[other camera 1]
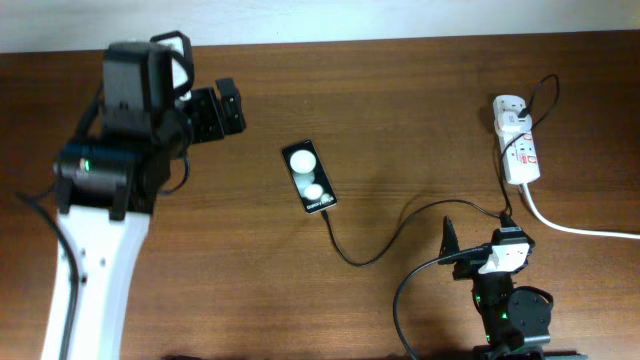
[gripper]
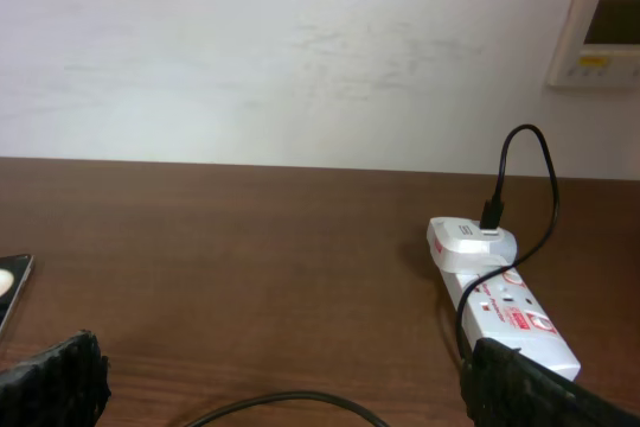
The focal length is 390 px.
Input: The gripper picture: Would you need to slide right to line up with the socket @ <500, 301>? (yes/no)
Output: Yes
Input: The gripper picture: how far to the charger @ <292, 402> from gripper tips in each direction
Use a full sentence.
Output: Measured from the fingertips in the gripper frame, the charger @ <292, 402> lies 0.2 centimeters right, 16.1 centimeters down and 11.7 centimeters forward.
